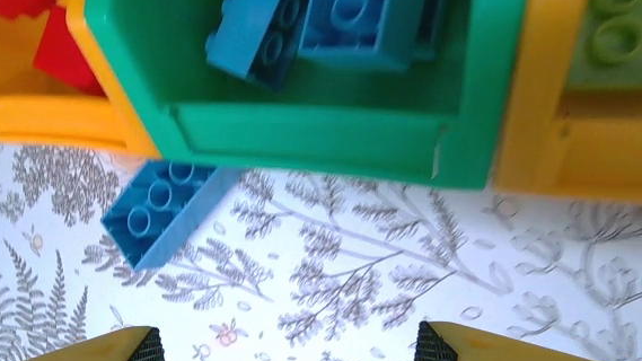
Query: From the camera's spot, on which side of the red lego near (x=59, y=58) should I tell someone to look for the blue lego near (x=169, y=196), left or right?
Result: Right
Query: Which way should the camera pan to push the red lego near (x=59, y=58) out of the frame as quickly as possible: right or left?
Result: Right
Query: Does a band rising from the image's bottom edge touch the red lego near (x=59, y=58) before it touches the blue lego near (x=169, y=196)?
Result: No
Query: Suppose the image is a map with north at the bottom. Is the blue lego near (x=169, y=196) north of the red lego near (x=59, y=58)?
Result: Yes
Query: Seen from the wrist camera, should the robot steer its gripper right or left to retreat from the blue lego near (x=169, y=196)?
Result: Right
